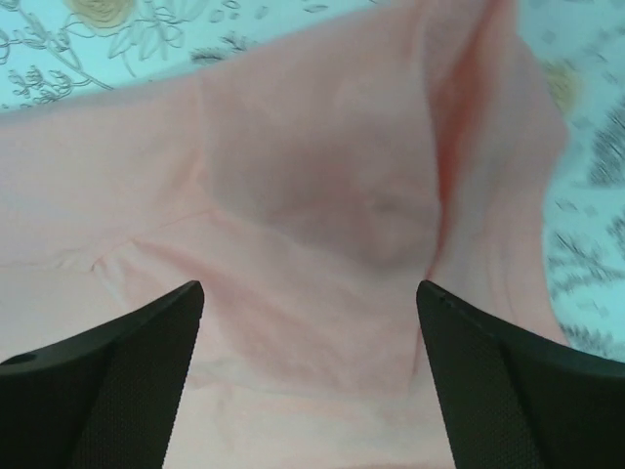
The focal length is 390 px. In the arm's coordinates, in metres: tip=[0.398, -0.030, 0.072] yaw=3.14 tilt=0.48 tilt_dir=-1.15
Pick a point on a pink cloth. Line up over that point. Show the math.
Pink cloth: pixel (369, 155)
Going straight down, the gripper lands at: (335, 226)
Error right in the picture: about 0.016 m
Error up in the picture: about 0.039 m
Picture right, in the arm's axes = (cos(yaw), sin(yaw)) = (cos(3.14), sin(3.14)) = (-1.000, 0.002)
Picture up, in the arm's axes = (-sin(yaw), cos(yaw)) = (-0.002, -1.000)
Move = error right * picture right + error up * picture up = 0.016 * (-1.000, 0.002) + 0.039 * (-0.002, -1.000) = (-0.016, -0.039) m
Goal = tip + move = (0.398, -0.030) + (-0.016, -0.039) = (0.382, -0.069) m
Distance to move = sqrt((-0.016)^2 + (-0.039)^2) = 0.042 m
Already lined up (within 0.02 m)? 0.042 >= 0.02, so no
